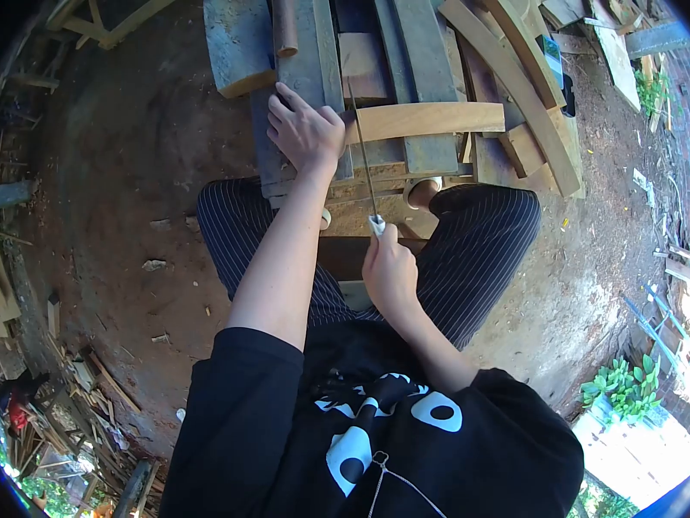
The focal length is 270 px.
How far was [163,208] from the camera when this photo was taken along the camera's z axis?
0.994m

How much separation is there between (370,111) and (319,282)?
313 millimetres

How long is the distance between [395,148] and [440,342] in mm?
285

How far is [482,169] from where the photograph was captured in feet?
1.295

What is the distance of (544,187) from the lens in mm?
399

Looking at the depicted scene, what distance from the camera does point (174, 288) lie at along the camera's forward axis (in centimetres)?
112.2

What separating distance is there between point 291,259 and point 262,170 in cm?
26.8

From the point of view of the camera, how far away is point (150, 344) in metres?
1.199

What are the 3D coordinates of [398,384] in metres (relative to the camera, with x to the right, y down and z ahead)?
(0.061, 0.143, 0.274)

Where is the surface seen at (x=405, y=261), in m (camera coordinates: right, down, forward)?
(0.076, 0.003, 0.324)

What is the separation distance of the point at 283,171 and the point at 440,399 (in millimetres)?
391

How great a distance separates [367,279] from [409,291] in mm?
55

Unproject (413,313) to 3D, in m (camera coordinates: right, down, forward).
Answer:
(0.086, 0.069, 0.325)

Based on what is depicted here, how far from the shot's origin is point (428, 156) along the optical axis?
0.352 m

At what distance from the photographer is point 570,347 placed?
1.283 m

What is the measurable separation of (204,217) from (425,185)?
2.013 ft

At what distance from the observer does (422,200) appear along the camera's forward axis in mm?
735

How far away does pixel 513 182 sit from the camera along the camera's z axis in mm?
399
